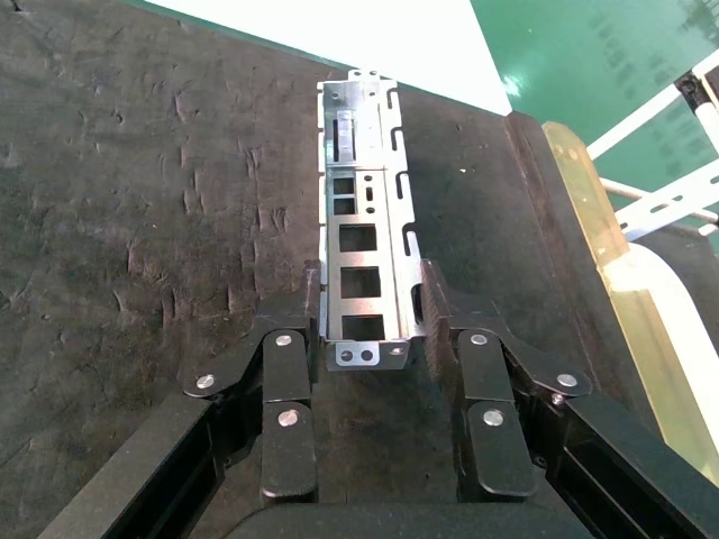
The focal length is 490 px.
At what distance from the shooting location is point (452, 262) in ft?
0.757

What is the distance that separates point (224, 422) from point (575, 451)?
73 mm

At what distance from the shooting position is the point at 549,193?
286 millimetres

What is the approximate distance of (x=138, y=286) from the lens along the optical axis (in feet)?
0.505

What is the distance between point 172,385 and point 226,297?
0.036 m

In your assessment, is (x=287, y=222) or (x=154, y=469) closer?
(x=154, y=469)

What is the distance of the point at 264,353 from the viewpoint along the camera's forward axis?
113 millimetres

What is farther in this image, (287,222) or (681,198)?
(681,198)

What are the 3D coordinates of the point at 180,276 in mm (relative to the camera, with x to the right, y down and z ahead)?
(-61, 3, 163)

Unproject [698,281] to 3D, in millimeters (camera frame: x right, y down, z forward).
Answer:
(848, 30, 1246)

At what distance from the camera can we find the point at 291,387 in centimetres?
10.2

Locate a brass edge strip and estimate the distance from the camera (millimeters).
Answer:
(584, 190), 302 millimeters

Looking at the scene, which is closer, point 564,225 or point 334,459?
point 334,459

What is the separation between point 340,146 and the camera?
0.200 metres

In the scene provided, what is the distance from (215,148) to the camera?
19.4 centimetres

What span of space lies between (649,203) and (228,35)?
0.376 metres

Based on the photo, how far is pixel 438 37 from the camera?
56.4 centimetres

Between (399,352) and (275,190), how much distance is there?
87 millimetres
